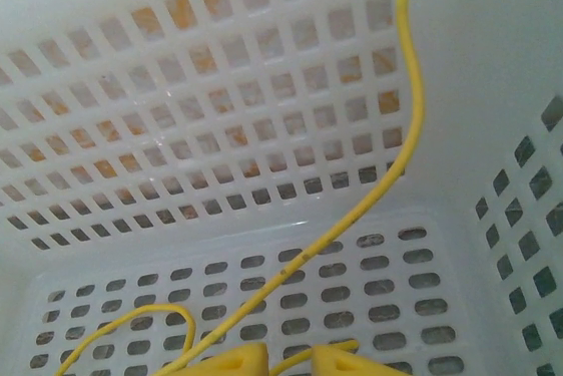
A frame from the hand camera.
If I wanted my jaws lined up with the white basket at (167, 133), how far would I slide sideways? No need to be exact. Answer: 4 centimeters to the left
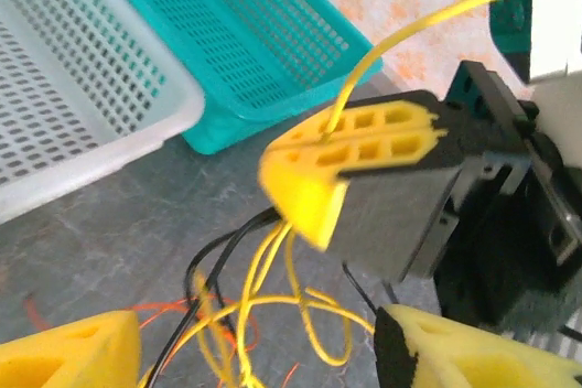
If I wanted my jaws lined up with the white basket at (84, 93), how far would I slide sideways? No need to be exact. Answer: 16 centimeters to the left
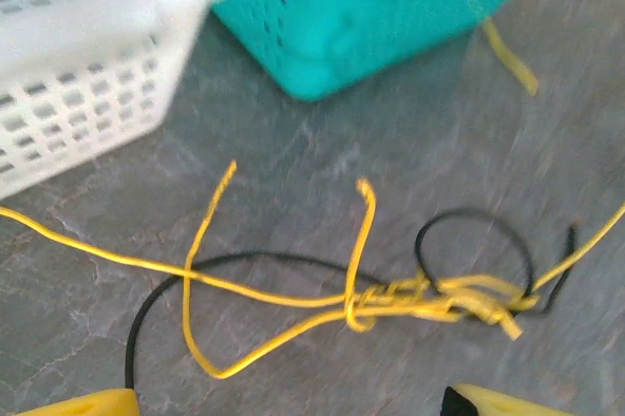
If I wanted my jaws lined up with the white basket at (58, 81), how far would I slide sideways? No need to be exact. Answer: 7 centimeters to the left
